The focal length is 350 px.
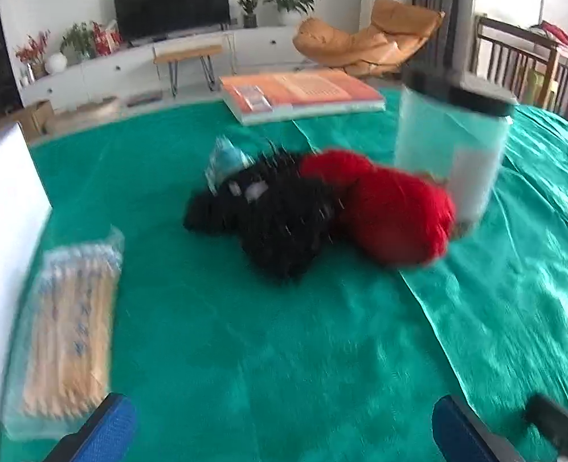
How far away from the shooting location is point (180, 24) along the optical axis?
2307mm

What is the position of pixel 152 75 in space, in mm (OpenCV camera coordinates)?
(-975, -1229, 2372)

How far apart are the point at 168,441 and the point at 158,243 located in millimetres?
151

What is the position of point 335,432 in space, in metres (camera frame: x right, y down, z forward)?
(0.025, 0.092, 0.143)

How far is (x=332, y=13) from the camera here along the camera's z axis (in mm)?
2451

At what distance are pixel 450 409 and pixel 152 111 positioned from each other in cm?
54.5

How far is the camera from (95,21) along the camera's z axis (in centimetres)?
210.0

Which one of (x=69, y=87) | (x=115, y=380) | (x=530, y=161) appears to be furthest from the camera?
(x=69, y=87)

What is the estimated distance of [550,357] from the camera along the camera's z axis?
164 mm

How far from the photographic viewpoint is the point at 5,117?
76.61 inches

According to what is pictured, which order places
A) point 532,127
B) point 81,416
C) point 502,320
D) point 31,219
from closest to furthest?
point 81,416
point 502,320
point 31,219
point 532,127

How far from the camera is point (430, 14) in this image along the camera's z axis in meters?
1.745

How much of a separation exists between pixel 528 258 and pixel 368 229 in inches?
5.87

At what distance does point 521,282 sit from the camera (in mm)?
214

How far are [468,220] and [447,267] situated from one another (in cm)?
4.3

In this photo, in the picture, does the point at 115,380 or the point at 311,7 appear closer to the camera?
the point at 115,380

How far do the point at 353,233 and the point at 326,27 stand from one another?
2170 millimetres

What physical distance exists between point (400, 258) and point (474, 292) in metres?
0.059

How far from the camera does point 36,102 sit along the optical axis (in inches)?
86.25

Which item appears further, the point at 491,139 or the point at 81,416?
the point at 491,139

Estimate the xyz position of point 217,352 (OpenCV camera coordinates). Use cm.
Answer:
(-3.6, 6.5, 17.9)

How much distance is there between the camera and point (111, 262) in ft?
0.699

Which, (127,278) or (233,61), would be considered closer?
(127,278)
